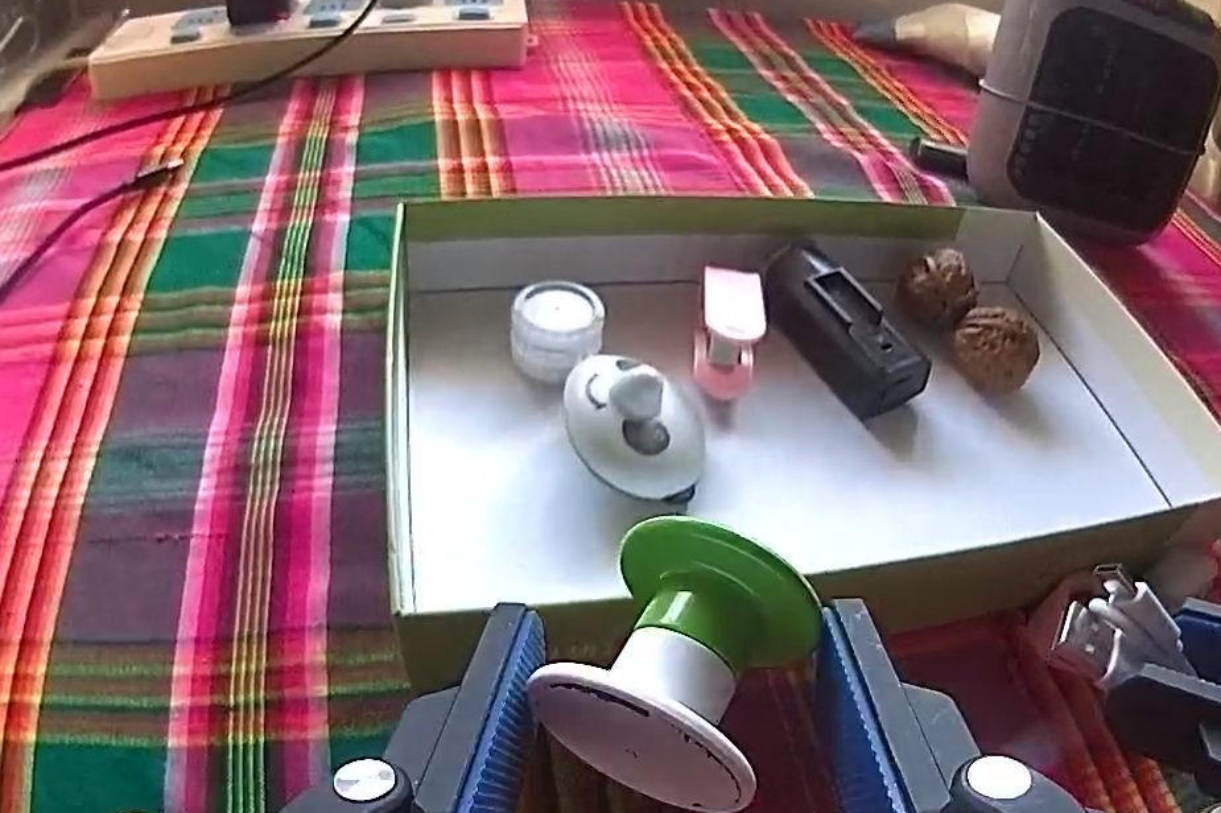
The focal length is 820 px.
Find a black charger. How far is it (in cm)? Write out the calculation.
Location: (846, 349)
Edge pixels: (772, 254), (906, 404)
Size in pixels = √((906 - 772)² + (404 - 254)²) = 201 px
Physical size ≈ 6.5 cm
Distance from the camera = focal length × physical size / size in pixels = 820 × 6.5 / 201 = 26.5 cm
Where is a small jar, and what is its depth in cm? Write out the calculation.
Location: (557, 327)
Edge pixels: (557, 281), (557, 388)
Size in pixels = 388 - 281 = 107 px
Physical size ≈ 3.2 cm
Distance from the camera = focal length × physical size / size in pixels = 820 × 3.2 / 107 = 24.5 cm
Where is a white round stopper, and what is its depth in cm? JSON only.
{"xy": [635, 425], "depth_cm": 20.0}
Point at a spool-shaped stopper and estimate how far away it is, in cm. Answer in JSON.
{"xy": [676, 665], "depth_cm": 10.3}
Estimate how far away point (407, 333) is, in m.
0.235
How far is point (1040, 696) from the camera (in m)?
0.186
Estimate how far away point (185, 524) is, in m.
0.183
